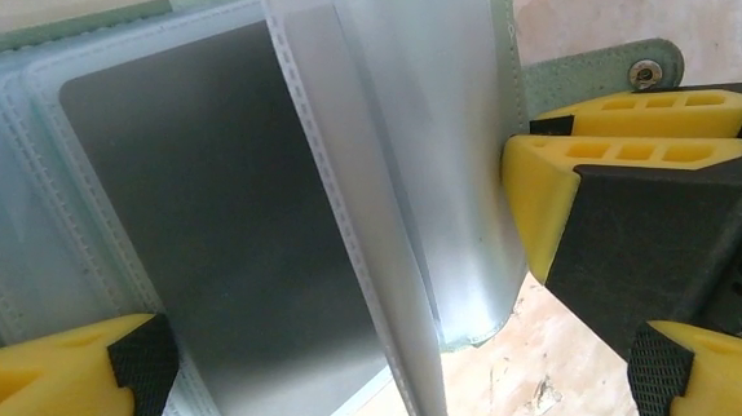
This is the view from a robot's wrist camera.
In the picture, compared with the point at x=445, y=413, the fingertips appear higher.
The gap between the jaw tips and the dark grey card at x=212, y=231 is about 0.042 m.
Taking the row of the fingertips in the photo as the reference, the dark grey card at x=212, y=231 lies above it.
